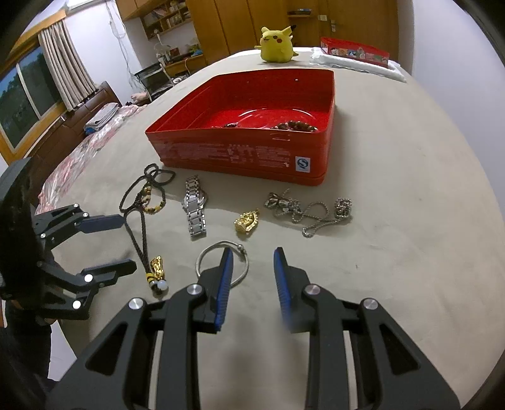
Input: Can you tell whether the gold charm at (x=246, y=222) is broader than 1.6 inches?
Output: No
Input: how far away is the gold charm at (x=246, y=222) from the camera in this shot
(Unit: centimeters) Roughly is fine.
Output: Approximately 18 centimeters
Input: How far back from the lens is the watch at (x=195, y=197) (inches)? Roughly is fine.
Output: Approximately 9 inches
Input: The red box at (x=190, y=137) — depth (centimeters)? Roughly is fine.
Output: Approximately 21 centimeters
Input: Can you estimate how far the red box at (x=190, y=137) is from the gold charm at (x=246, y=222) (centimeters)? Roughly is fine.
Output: Approximately 12 centimeters
